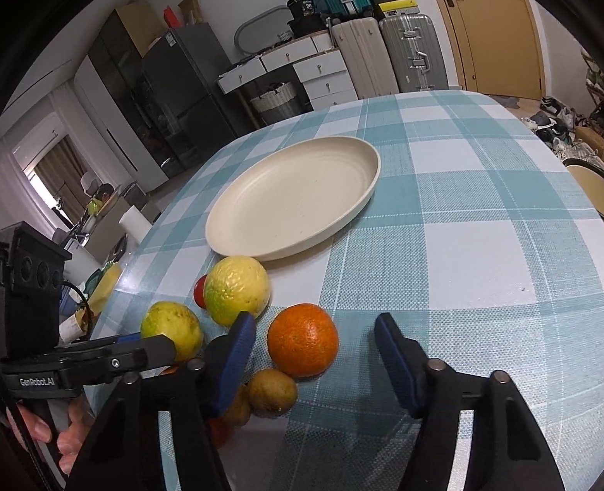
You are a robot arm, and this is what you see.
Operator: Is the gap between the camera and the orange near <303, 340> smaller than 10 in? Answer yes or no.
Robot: Yes.
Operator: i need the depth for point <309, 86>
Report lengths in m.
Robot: 1.537 m.
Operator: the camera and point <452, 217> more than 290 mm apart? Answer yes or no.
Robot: No.
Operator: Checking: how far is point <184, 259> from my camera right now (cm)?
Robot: 29.3 cm.
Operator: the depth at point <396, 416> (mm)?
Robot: 96 mm.
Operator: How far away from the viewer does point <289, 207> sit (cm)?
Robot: 25.7 cm.
